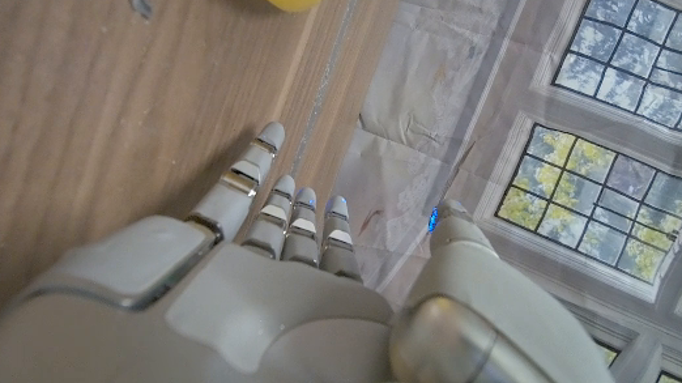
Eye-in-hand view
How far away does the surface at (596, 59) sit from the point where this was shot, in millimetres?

About 496 millimetres

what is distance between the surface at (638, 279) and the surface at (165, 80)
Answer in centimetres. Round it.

About 69 centimetres

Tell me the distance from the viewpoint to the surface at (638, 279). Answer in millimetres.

About 489 millimetres

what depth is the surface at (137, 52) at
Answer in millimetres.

About 96 millimetres

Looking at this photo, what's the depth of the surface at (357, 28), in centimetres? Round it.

About 34 centimetres

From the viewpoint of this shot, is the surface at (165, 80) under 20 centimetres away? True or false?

True

